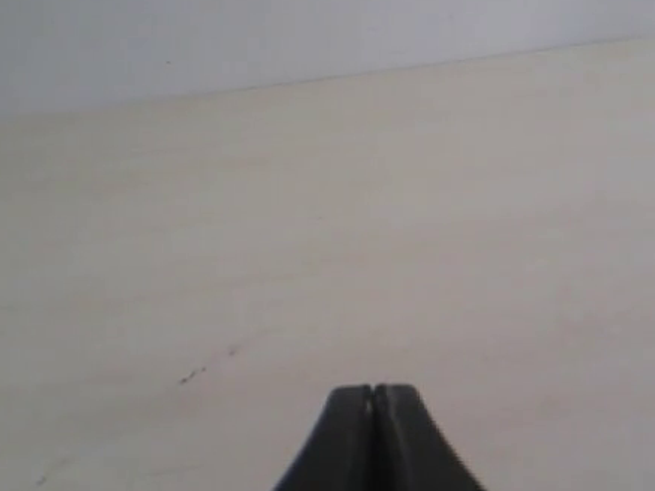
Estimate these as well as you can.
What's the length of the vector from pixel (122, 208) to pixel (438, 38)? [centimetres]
Straight line: 32.5 centimetres.
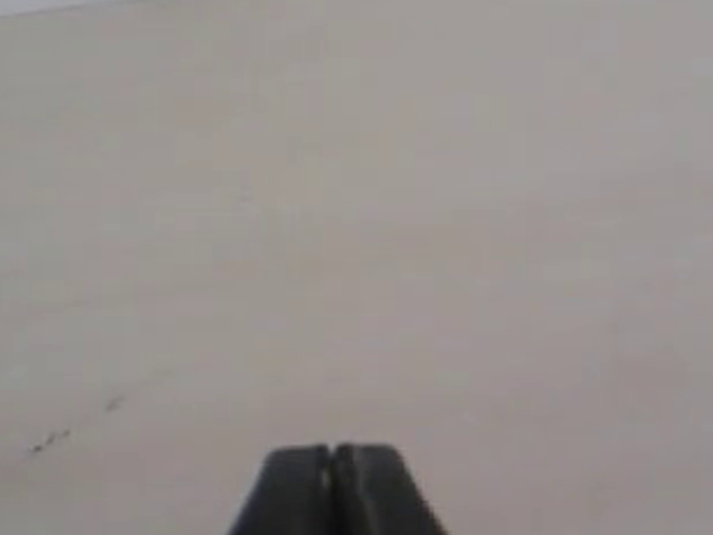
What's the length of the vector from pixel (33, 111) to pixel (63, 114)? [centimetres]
Straight line: 1.6 centimetres.
